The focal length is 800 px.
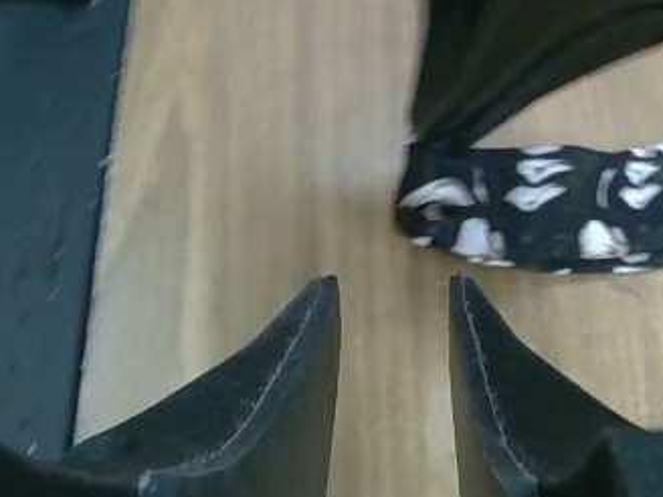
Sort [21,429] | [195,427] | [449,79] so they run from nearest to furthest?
[195,427]
[449,79]
[21,429]

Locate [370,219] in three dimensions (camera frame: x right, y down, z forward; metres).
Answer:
(0.013, -0.009, 0.249)

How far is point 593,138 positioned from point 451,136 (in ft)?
0.32

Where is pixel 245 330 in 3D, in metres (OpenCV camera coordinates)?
(-0.024, 0.023, 0.232)

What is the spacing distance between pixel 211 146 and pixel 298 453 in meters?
0.16

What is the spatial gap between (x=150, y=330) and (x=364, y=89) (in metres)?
0.10

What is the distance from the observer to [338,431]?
0.741ft

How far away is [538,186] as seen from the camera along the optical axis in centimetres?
24.9

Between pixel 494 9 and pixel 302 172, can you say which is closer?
pixel 494 9

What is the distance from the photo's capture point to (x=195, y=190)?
0.803ft

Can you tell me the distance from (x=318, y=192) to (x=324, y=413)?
0.418 ft

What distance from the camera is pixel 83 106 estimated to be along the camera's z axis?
0.818 ft

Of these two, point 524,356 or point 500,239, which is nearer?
point 524,356

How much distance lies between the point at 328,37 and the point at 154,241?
9.2 cm

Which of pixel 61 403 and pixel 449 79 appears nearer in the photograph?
pixel 449 79

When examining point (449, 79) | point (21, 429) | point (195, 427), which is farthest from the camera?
point (21, 429)

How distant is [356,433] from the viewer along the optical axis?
22.6 centimetres

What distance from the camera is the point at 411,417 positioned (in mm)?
230

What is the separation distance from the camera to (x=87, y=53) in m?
0.26

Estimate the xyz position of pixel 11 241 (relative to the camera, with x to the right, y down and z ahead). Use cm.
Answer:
(-8.9, -0.2, 23.2)

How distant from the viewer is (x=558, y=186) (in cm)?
25.0

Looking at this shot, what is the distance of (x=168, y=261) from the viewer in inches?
9.30
